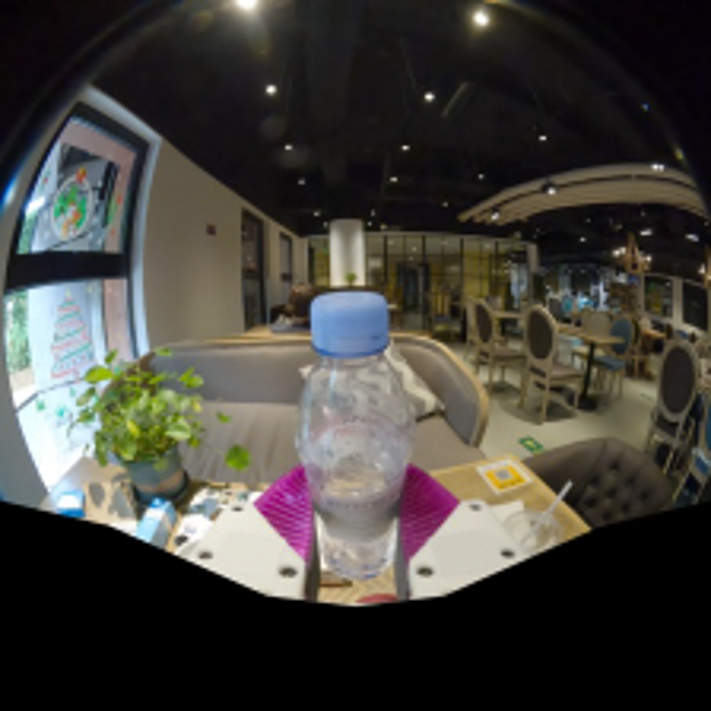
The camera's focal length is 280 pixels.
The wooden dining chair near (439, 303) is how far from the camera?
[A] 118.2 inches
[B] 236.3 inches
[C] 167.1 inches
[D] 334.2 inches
B
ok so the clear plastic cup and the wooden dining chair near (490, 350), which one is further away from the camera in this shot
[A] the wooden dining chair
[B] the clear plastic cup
A
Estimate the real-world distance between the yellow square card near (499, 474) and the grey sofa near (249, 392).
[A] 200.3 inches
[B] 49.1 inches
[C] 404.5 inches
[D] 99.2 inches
B
